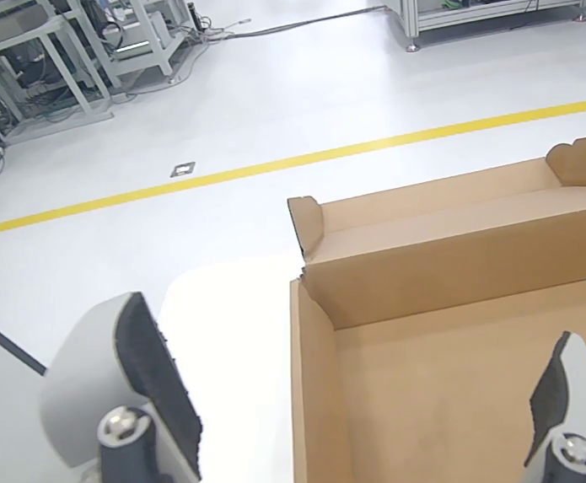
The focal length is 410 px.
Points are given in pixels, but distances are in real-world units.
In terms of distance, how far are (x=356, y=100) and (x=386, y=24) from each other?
4.401 feet

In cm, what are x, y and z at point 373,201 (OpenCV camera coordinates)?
(10.5, -5.3, 53.5)

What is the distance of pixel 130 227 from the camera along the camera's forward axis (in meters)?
2.026

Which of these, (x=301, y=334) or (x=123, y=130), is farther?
(x=123, y=130)

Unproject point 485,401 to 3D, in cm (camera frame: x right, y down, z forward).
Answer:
(13.2, 10.9, 25.1)

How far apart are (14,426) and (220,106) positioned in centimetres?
270.6

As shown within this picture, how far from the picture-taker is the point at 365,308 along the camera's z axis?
12.88 inches

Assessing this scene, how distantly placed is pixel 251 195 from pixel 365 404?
1750mm

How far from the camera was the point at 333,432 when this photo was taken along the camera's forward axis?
23.8 cm

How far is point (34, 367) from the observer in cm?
55.2

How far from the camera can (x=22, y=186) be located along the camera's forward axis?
108.92 inches

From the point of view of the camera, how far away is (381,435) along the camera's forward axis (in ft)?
0.833

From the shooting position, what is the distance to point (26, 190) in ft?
8.813

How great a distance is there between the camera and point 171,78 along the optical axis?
11.909ft

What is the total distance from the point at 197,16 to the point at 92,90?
1.644 meters

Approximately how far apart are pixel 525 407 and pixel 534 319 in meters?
0.080

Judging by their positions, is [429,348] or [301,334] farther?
[429,348]

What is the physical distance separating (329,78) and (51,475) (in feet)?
9.127

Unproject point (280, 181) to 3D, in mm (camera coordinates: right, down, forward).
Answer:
(-55, -278, 2011)

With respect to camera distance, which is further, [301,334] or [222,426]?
[222,426]

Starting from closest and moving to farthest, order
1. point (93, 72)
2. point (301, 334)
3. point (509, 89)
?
point (301, 334) → point (509, 89) → point (93, 72)

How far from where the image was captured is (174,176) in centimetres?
231.7

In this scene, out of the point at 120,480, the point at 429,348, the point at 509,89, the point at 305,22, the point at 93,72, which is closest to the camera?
the point at 120,480
